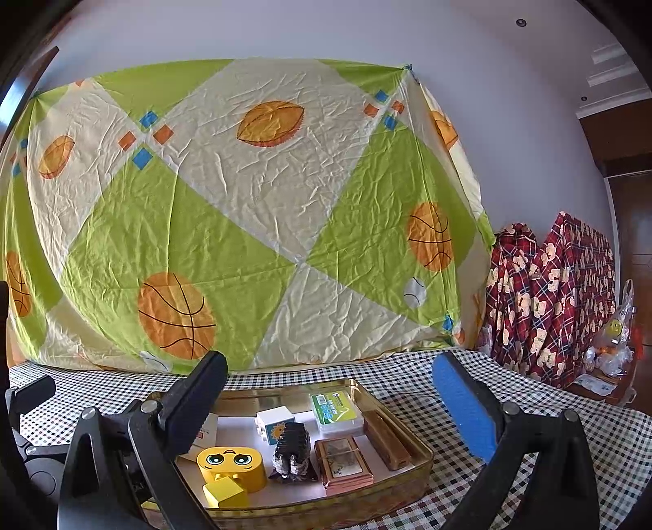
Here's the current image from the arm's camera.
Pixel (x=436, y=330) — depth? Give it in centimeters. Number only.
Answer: 53.8
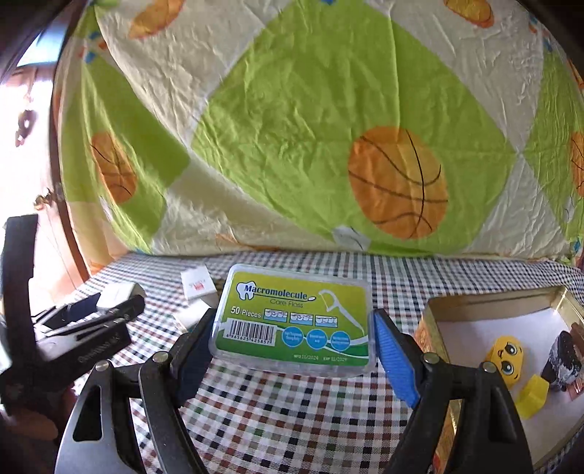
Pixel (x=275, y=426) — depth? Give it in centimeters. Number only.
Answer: 13.3
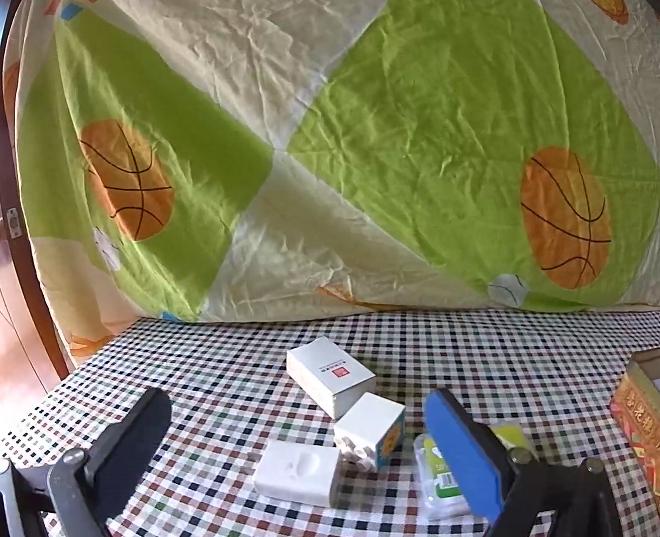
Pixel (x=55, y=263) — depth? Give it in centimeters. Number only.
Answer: 33.4
